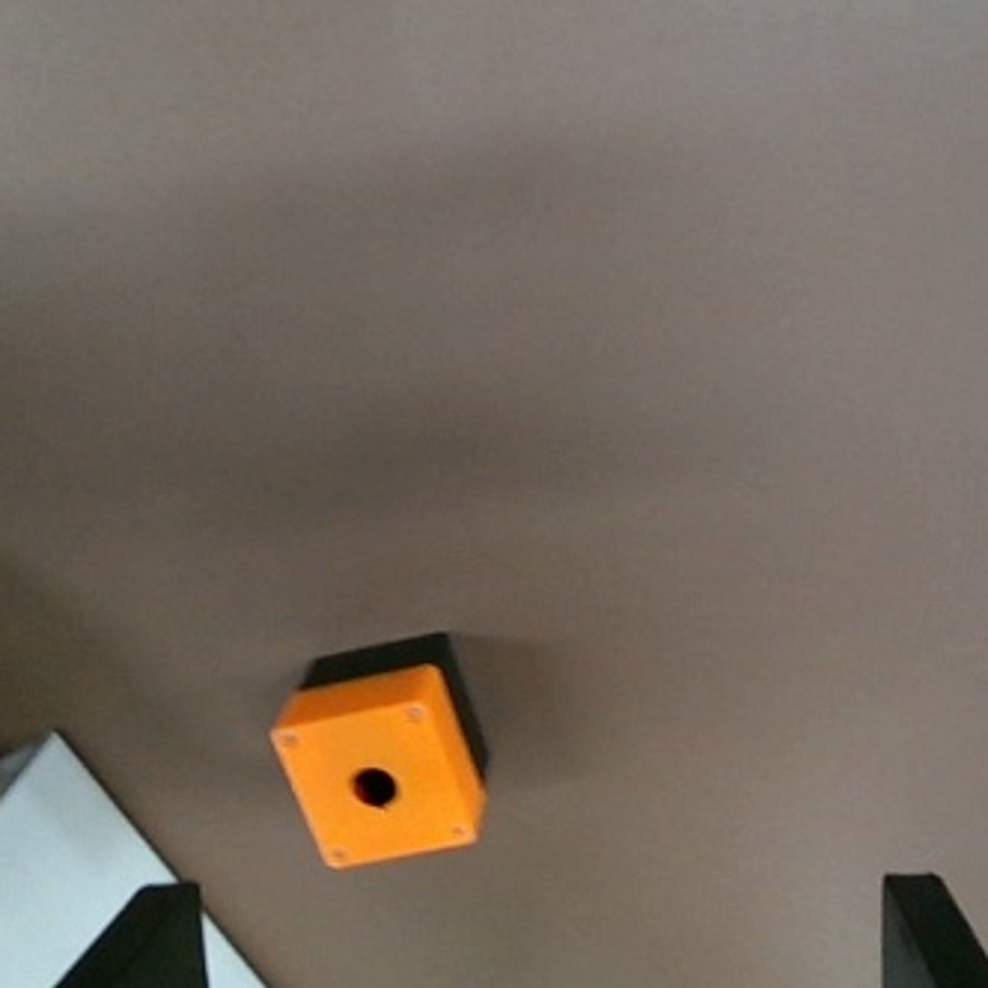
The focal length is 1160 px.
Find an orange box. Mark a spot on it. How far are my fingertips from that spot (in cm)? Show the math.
Where the fingertips would meet: pixel (543, 894), depth ≈ 16.4 cm
Orange box: pixel (379, 736), depth ≈ 50.5 cm
Forward = object depth − fingertip depth = 50.5 − 16.4 = 34.1 cm
Right of the fingertips ≈ -9.5 cm
Down from the fingertips ≈ 5.5 cm
Distance = √(forward² + right² + down²) = √(34.1² + (-9.5)² + 5.5²) = 35.8 cm
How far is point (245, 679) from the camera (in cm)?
56.9
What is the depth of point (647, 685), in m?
0.564
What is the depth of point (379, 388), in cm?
51.2
